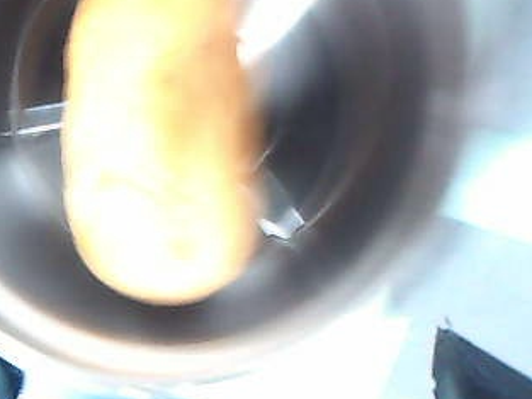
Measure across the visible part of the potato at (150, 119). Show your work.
Physical span ~ 5.1 cm
Edges: (61, 122), (255, 117)
Span in pixels = sqrt((255 - 61)**2 + (122 - 117)**2) = 194 px
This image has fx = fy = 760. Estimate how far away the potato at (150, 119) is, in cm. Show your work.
Distance from the camera = focal length * physical span / span in pixels = 760 * 5.1 / 194 = 20.0 cm
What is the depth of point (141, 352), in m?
0.19
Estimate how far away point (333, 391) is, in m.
0.27
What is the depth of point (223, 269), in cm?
19.7
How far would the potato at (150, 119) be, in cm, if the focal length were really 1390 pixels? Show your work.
Distance from the camera = focal length * physical span / span in pixels = 1390 * 5.1 / 194 = 36.5 cm
